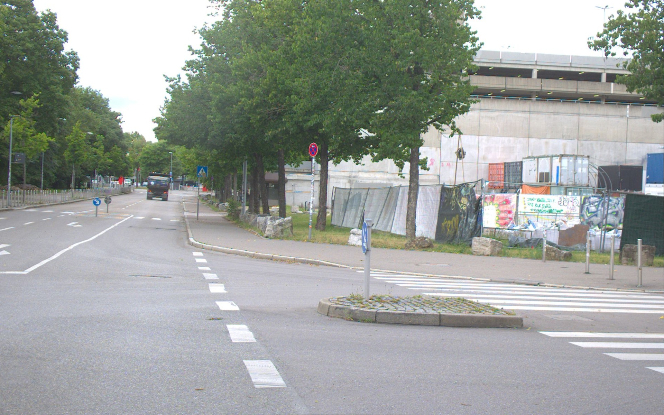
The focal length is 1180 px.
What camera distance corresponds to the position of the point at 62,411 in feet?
27.0

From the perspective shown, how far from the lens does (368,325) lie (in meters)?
14.2

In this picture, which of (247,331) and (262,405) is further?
(247,331)

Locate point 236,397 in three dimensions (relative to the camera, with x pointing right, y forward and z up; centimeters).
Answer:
(-69, 875, -143)

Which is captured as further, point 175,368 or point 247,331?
point 247,331

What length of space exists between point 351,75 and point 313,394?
2735 centimetres

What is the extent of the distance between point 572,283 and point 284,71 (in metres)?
21.7

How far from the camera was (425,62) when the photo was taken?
118 feet

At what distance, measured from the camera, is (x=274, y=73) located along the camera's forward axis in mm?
43922

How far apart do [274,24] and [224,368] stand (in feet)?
116

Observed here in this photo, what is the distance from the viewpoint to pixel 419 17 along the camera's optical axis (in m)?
34.0

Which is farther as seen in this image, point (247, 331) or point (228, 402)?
point (247, 331)

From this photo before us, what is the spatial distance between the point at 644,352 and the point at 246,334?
4.20m

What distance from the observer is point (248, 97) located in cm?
4464

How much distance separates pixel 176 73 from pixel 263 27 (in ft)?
20.1

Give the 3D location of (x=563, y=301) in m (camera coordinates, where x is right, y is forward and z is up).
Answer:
(3.77, 19.15, -1.58)

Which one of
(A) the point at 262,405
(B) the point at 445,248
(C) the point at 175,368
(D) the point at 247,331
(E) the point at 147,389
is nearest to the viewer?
(A) the point at 262,405

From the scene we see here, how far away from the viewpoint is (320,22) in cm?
3748

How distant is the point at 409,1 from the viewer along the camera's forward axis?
34.1 meters

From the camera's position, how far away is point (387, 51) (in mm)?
35295

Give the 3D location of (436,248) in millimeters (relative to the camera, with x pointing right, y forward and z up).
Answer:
(2899, 32300, -1213)

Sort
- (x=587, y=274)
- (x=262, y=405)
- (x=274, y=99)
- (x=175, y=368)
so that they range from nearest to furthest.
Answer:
(x=262, y=405), (x=175, y=368), (x=587, y=274), (x=274, y=99)

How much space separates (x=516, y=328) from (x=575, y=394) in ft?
15.8
